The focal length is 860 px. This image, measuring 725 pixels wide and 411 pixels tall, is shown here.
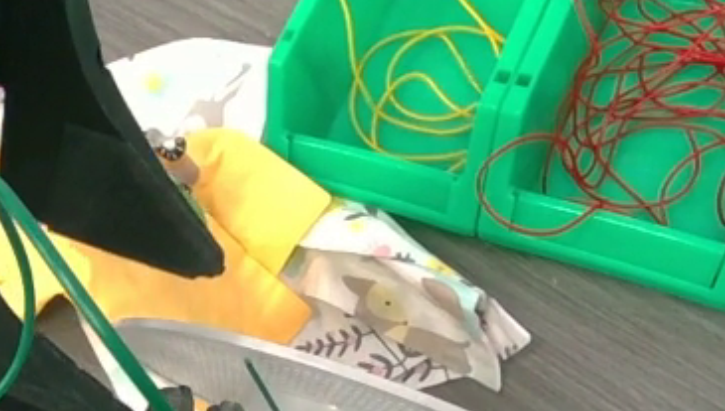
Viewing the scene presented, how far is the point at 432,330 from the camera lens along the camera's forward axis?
0.440m

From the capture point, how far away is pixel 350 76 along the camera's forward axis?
512 millimetres

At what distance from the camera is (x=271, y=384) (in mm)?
293

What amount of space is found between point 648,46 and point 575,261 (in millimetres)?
134

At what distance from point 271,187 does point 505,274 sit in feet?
0.422

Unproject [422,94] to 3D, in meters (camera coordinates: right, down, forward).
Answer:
(0.031, -0.061, 0.506)

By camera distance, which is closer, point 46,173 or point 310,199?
point 46,173

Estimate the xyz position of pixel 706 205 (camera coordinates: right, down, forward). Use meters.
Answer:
(0.161, 0.002, 0.445)

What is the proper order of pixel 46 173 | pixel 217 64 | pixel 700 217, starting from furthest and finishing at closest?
pixel 217 64
pixel 700 217
pixel 46 173

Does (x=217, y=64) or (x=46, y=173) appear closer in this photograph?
(x=46, y=173)

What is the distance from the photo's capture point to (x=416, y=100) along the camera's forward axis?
1.658 feet

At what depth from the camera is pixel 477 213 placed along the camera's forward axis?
0.430m

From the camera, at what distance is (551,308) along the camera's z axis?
0.441m

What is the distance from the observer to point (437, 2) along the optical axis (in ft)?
1.736

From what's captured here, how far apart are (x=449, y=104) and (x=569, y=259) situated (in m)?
0.124

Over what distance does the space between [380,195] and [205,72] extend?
0.144m

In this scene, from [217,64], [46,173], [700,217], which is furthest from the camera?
[217,64]

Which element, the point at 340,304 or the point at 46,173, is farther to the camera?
the point at 340,304

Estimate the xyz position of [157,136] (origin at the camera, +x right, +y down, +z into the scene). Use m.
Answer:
(-0.124, -0.042, 0.513)

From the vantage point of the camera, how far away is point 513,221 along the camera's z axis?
1.391 feet

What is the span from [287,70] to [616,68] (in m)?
0.170

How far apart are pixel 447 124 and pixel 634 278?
13.9 centimetres

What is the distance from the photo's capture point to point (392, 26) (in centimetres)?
52.9
